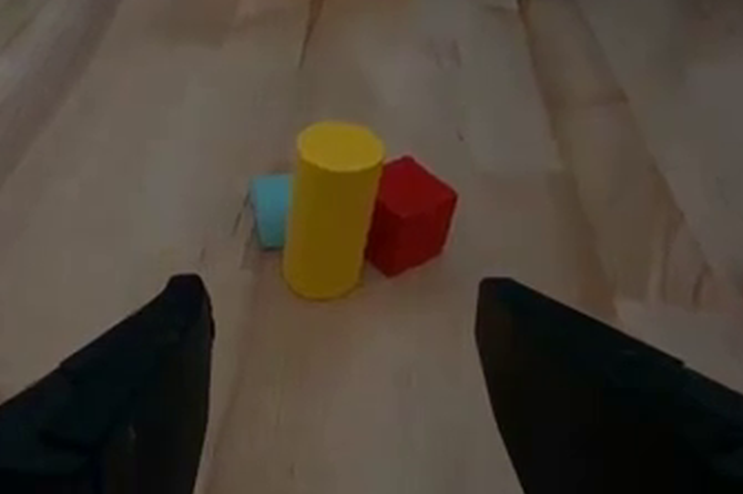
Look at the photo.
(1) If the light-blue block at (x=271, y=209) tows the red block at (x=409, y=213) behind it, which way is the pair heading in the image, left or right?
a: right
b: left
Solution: b: left
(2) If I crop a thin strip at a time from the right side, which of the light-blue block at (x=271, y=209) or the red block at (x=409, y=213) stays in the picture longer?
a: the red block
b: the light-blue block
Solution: b: the light-blue block
